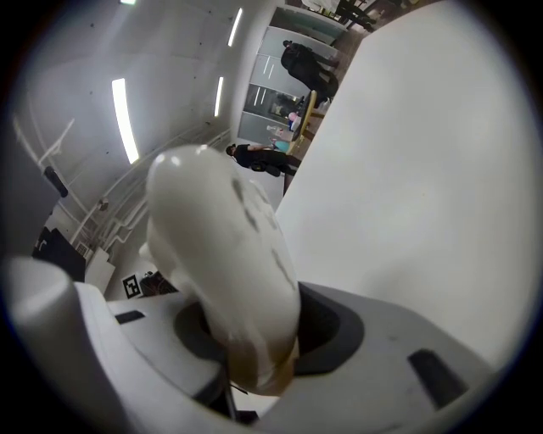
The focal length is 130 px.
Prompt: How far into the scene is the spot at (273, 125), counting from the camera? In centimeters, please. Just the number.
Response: 436.7

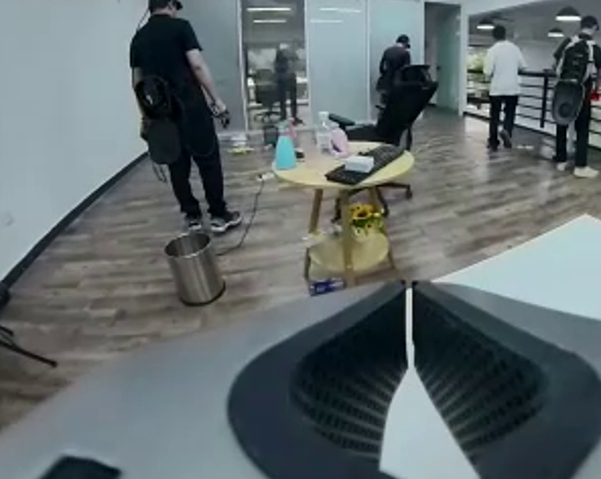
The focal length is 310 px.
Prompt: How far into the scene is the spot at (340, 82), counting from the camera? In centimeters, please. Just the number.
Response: 486.2

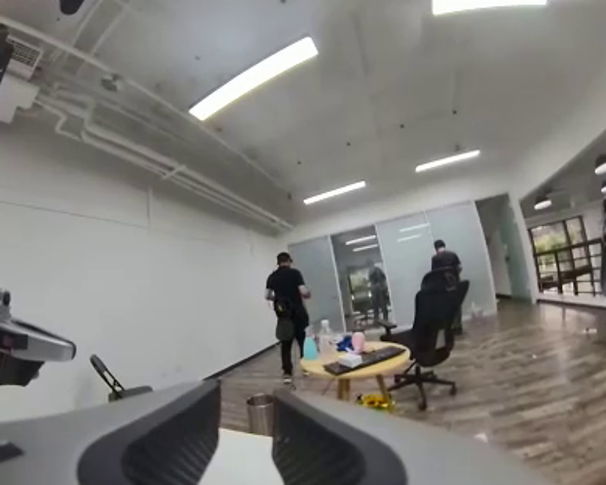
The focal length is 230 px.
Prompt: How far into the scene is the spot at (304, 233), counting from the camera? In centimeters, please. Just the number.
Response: 605.9

